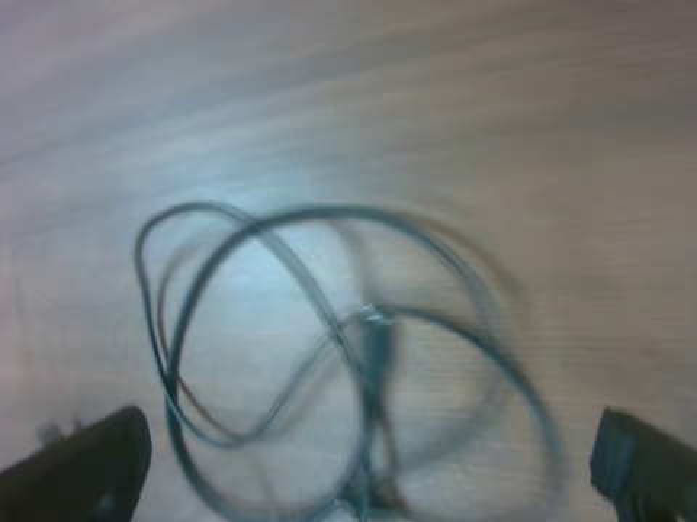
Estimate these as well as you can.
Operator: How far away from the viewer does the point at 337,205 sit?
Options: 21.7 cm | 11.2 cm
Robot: 21.7 cm
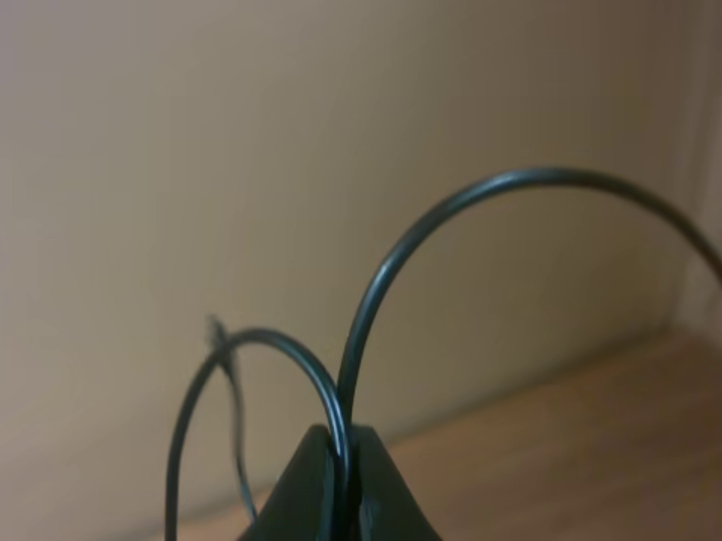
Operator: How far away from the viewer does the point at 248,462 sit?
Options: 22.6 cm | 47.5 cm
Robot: 47.5 cm
